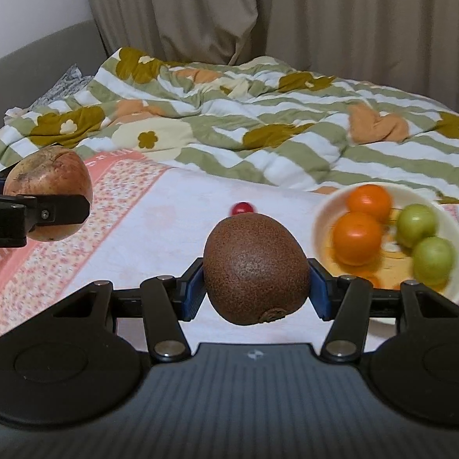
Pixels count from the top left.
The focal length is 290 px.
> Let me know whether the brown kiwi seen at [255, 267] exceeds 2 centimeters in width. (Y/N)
Y.
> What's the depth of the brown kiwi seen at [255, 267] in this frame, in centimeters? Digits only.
11.3
